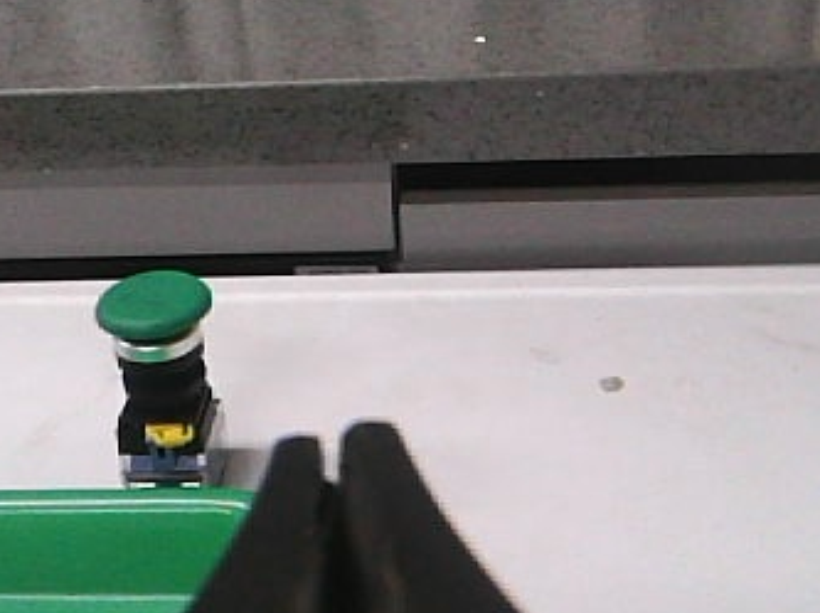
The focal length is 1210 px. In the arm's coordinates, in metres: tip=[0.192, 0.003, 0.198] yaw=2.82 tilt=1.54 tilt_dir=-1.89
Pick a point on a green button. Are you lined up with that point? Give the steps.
Green button: at (161, 304)
Where the gripper would land if lowered vertically: below the image
Error right in the image ≈ -0.066 m
Error up in the image ≈ 0.257 m
Image right, in the arm's axes = (cos(yaw), sin(yaw)) = (cos(2.82), sin(2.82)) = (-0.949, 0.316)
Image up, in the arm's axes = (-sin(yaw), cos(yaw)) = (-0.316, -0.949)
Move = error right × image right + error up × image up = -0.066 × (-0.949, 0.316) + 0.257 × (-0.316, -0.949) = (-0.019, -0.265) m
Goal = tip + move = (0.192, 0.003) + (-0.019, -0.265) = (0.173, -0.262) m
Length of the move = √((-0.019)² + (-0.265)²) = 0.266 m
Lined up (within 0.02 m)? 0.266 ≥ 0.02, so no
